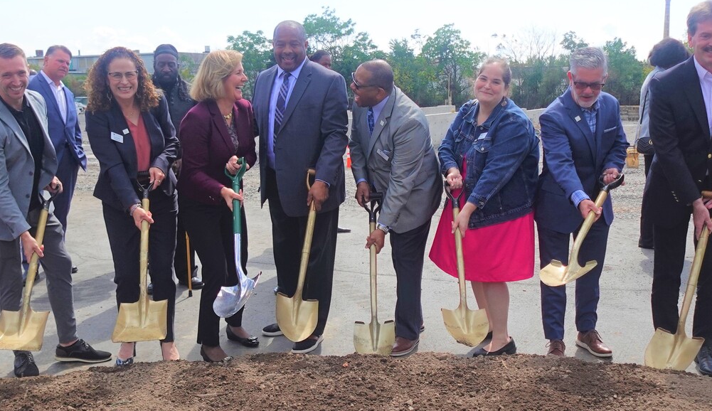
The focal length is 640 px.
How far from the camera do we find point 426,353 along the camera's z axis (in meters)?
3.36

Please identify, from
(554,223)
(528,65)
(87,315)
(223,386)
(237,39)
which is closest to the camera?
(223,386)

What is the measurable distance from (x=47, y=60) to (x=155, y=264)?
2.90m

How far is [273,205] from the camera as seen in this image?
416 centimetres

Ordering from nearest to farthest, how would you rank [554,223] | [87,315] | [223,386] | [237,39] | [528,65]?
[223,386] < [554,223] < [87,315] < [237,39] < [528,65]

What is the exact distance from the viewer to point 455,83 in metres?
33.0

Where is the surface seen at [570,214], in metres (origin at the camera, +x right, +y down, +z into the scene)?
(1.23, 0.05, 3.63)

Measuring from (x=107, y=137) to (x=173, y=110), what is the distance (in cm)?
165

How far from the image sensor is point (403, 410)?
2758mm

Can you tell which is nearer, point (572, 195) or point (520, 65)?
point (572, 195)

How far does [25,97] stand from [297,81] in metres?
1.56

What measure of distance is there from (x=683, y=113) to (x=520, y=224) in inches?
41.1

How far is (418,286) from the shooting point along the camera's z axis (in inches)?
155

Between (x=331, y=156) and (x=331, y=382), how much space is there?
1.40 metres

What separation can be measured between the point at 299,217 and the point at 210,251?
62cm

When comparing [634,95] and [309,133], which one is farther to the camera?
[634,95]

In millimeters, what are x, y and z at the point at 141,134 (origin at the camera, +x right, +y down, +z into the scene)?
(-1242, -409, 3721)

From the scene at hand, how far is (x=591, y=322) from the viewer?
12.7 feet

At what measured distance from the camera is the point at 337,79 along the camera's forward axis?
3.99 metres

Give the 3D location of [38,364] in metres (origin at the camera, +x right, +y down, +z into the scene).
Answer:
(-1.95, 0.98, 3.96)

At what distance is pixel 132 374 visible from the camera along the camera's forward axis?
10.5ft

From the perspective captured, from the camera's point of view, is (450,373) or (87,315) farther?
(87,315)

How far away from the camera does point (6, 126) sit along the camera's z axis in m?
3.54
